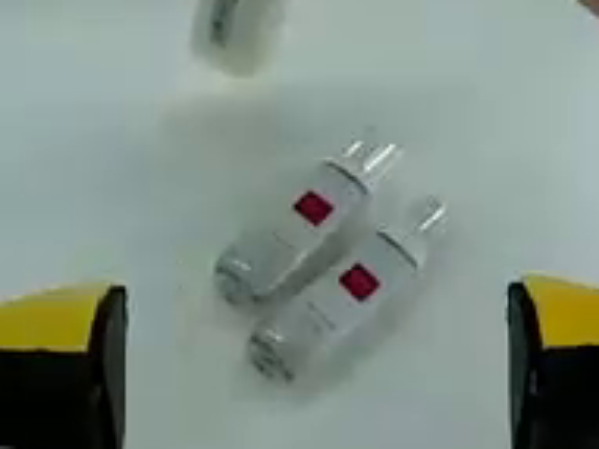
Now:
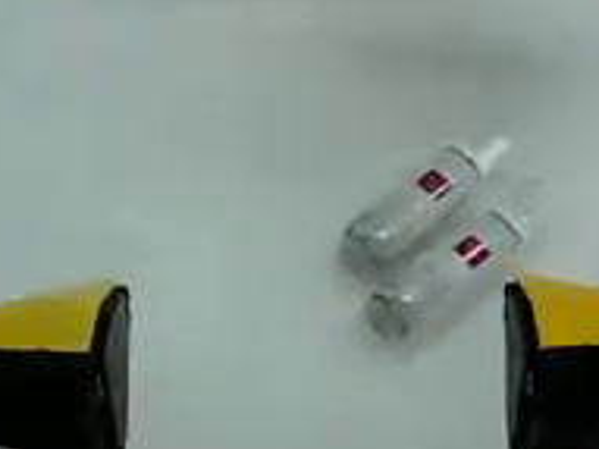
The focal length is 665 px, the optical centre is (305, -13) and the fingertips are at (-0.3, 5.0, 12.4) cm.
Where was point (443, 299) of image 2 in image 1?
[330, 337]
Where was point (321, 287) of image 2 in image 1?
[200, 324]
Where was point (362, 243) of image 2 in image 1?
[235, 278]
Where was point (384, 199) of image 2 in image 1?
[257, 227]
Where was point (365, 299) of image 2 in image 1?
[245, 339]
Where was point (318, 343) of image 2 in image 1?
[203, 386]
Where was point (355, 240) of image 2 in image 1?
[228, 275]
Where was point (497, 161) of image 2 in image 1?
[384, 177]
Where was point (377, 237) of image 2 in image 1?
[249, 271]
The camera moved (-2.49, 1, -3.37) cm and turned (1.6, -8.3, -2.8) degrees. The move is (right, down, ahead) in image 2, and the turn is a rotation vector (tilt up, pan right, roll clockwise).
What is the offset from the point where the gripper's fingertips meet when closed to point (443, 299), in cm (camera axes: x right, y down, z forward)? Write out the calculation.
Same point in image 1: (330, 337)
Lens distortion: noticeable, but triangulation still works here
Without the rotation = (330, 337) rotated by (-1.6, 8.3, 2.8) degrees = (411, 370)
Shift in y = 370 - 299 = 71 px
Pixels from centre = 370 - (-13) = 383 px
Depth = (focal length · move down - pixels from centre · move ahead) / shift = (665 · 1 - 383 · (-3.37)) / 71 = (665 - (-1290.71)) / 71 = 1955.71 / 71 = 27.5 cm
Right of the camera ≈ 6.3 cm
Down from the camera ≈ 14.2 cm
Offset = (right, down, depth) - fingertips = (6.3, 14.2, 27.5) - (-0.3, 5.0, 12.4) = (6.6, 9.2, 15.1) cm
Would closing now pinch that exact spot? no
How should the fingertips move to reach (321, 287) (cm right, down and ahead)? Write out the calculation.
Same point in image 1: (200, 324)
Lens distortion: too large to triangulate
Depth ≈ 29.0 cm
Right of the camera ≈ 0.7 cm
Down from the camera ≈ 14.1 cm
Offset = (right, down, depth) - fingertips = (0.7, 14.1, 29.0) - (-0.3, 5.0, 12.4) = (1.0, 9.1, 16.6) cm
Would closing now pinch that exact spot? no
